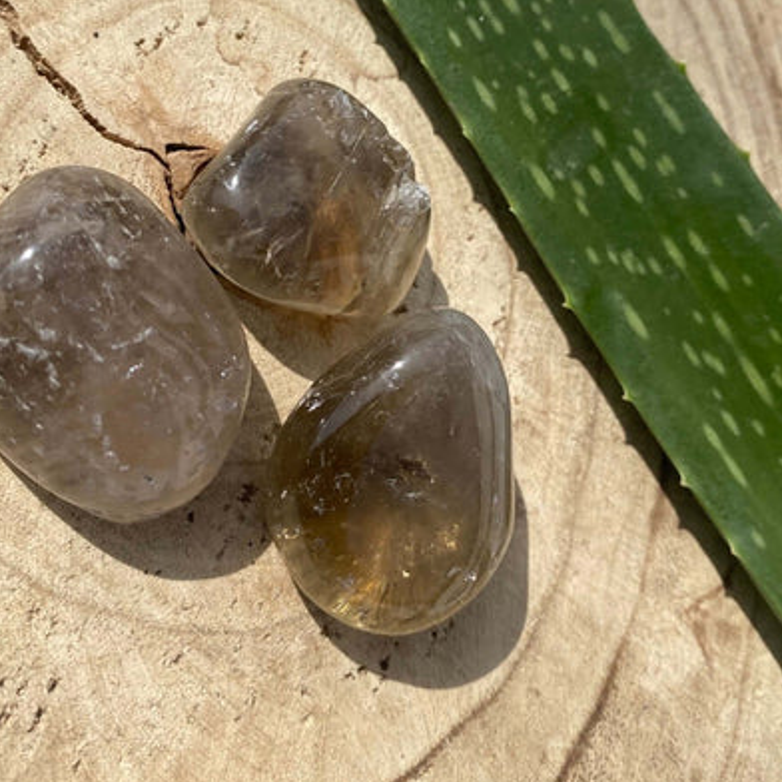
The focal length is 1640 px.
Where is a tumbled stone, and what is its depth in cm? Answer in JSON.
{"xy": [92, 346], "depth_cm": 14.1}
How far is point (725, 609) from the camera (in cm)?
16.8
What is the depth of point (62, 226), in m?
0.14
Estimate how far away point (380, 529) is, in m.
0.15
